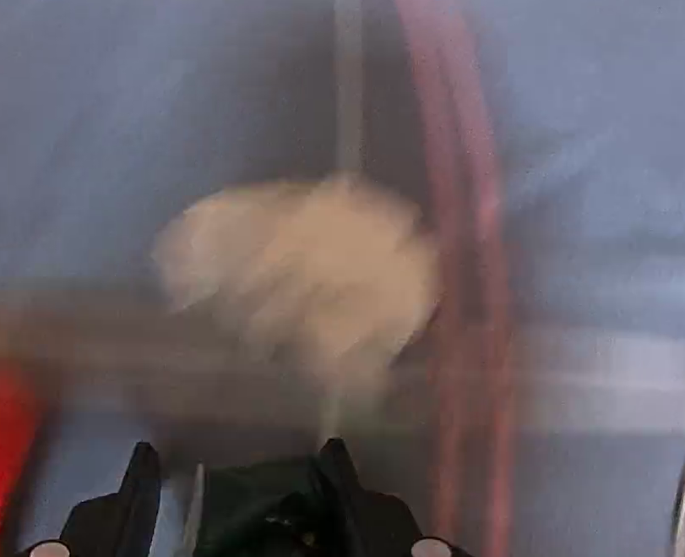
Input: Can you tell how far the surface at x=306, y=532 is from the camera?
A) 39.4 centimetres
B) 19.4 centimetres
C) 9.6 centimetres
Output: C
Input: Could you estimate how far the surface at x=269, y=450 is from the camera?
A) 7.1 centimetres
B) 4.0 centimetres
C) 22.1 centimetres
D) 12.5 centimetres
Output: D
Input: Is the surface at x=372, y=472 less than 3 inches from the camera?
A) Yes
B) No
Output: B
